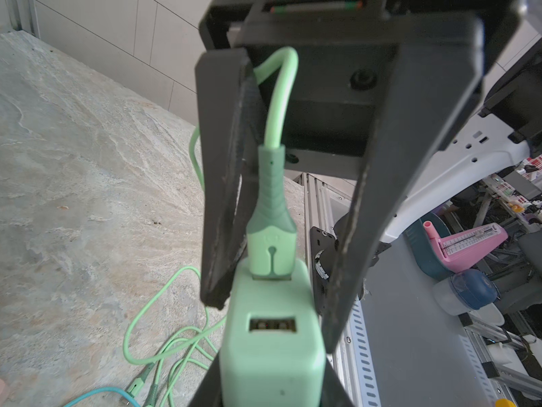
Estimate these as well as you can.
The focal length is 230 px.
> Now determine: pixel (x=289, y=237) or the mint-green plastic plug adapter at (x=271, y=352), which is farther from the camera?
Pixel (x=289, y=237)
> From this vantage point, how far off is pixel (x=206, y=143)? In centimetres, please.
Roughly 8.0 cm
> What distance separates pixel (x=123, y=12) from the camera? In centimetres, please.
Roughly 49.2 cm
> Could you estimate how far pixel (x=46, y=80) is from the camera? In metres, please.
Roughly 0.428 m
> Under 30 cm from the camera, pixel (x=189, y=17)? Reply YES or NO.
NO
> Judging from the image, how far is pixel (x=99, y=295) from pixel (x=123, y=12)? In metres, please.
Roughly 0.539 m
